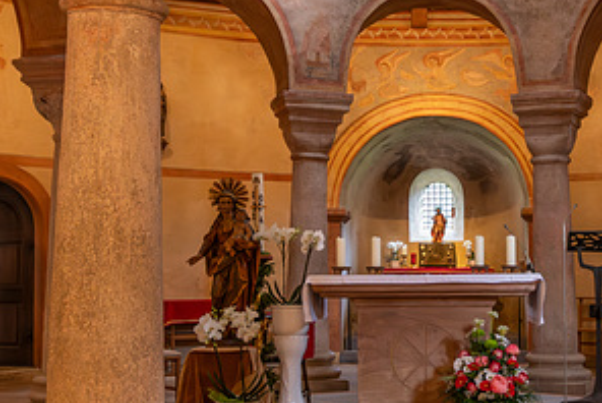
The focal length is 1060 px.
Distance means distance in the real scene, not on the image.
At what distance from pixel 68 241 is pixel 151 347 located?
64cm

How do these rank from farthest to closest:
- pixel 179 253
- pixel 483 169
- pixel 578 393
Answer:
pixel 483 169 > pixel 179 253 > pixel 578 393

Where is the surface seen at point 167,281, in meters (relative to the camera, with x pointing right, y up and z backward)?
(-1.99, -1.20, -16.62)

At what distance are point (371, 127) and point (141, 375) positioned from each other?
41.9ft

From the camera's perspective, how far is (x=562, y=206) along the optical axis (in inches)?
481

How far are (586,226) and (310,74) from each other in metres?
6.17

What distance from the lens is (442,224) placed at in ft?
37.5

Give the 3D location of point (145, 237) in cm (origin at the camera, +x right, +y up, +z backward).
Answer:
(-74, -17, -527)

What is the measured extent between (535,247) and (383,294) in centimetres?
415

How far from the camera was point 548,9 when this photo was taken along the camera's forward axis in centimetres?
1249

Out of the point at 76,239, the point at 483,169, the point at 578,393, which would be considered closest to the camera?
the point at 76,239

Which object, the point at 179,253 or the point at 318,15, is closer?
the point at 318,15

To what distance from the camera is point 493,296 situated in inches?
347

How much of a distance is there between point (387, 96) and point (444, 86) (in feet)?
3.19

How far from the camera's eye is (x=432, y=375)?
8.96 m

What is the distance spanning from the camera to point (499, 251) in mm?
19456

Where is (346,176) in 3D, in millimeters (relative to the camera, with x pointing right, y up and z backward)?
(790, 438, -18231)

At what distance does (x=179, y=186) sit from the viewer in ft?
55.5

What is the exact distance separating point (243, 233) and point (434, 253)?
2370 millimetres

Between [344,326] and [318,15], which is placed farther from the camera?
[344,326]

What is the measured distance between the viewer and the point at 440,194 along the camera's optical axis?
2083 centimetres

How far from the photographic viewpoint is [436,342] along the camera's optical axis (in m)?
8.94

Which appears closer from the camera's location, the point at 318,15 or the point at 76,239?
the point at 76,239
